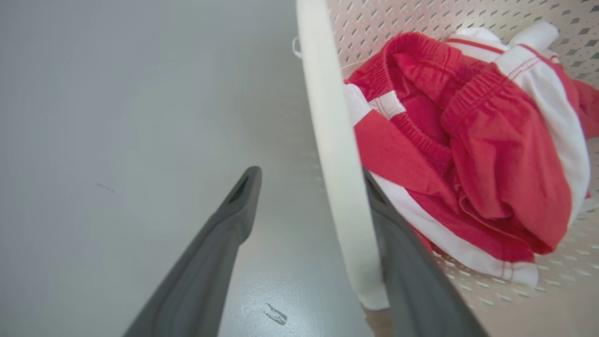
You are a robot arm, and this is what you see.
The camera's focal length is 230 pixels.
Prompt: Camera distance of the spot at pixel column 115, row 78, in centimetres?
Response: 20.7 centimetres

